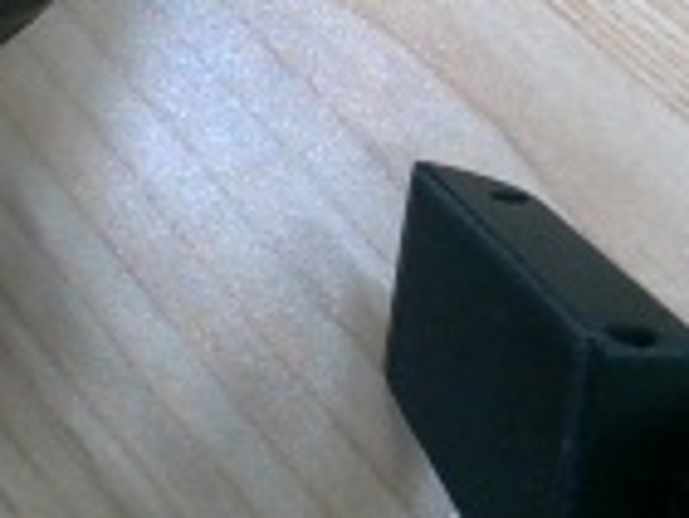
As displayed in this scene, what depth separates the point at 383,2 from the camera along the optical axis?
130 millimetres

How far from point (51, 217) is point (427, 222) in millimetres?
43

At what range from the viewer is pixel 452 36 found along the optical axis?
13.0 centimetres

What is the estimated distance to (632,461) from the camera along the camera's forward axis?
0.077m

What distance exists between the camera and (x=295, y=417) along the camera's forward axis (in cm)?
11.1

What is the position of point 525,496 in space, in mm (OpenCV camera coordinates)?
(12, 17, 81)

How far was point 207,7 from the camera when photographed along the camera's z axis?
0.408ft

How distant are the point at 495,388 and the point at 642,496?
0.012 meters

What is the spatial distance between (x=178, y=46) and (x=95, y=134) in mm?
15

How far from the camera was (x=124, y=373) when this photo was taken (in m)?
0.108

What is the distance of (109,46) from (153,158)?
15 millimetres

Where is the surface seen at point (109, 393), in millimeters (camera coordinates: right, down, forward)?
(-24, 14, 107)

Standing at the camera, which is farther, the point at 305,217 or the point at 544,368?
the point at 305,217

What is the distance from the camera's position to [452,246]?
8.9 centimetres

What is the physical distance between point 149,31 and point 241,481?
0.171 feet

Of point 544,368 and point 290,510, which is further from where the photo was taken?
point 290,510

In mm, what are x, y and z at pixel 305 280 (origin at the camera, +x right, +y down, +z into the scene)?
(-5, 2, 116)

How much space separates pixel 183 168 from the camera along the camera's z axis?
0.117 m

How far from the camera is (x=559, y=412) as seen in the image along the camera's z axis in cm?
7.6
